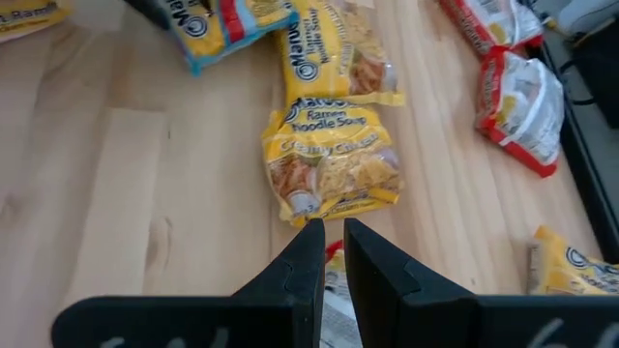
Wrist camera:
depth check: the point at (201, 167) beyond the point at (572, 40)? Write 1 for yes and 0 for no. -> 0
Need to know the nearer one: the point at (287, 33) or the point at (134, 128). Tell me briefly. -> Looks like the point at (134, 128).
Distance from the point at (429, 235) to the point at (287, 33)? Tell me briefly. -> approx 23.9 centimetres
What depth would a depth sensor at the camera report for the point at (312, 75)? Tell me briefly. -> Roughly 28.8 centimetres from the viewpoint.
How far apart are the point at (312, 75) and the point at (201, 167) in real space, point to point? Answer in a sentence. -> They're about 12.9 centimetres apart.
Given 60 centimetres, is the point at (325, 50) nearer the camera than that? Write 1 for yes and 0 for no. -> 1
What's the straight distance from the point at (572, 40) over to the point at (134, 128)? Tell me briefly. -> roughly 281.9 centimetres
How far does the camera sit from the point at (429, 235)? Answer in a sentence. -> I'd say 30.4 centimetres.
